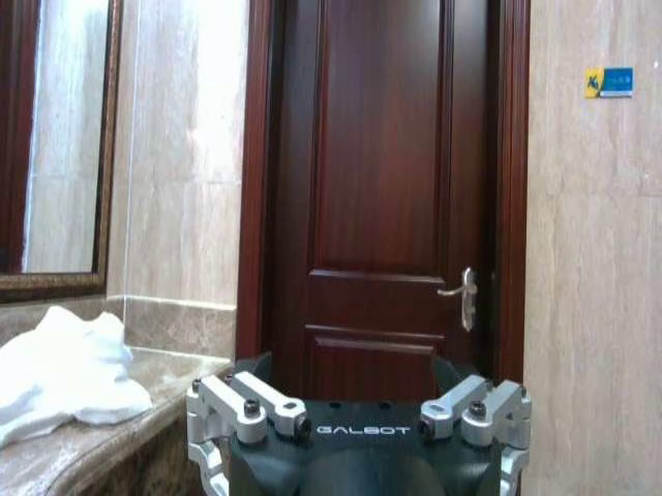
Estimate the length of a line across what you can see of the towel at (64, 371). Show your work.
Real size ~ 21.4 cm
Edge pixels: (50, 307), (75, 419)
Apparent size = sqrt((75 - 50)**2 + (419 - 307)**2) = 115 px
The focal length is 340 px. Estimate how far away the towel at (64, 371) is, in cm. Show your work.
Distance from the camera = focal length * real size / apparent size = 340 * 21.4 / 115 = 63.3 cm
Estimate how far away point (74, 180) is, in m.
1.105
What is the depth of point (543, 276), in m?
0.925
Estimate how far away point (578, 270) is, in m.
0.917
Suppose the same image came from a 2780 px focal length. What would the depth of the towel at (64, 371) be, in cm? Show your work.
Distance from the camera = focal length * real size / apparent size = 2780 * 21.4 / 115 = 517.3 cm
